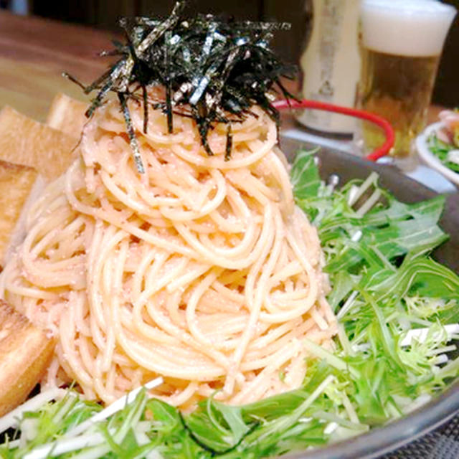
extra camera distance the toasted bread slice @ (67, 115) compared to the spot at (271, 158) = 14.4 cm
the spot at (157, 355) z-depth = 52.8 cm
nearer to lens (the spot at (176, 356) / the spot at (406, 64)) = The spot at (176, 356)
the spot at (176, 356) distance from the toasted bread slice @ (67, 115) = 23.9 cm
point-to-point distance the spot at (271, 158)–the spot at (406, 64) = 29.7 cm
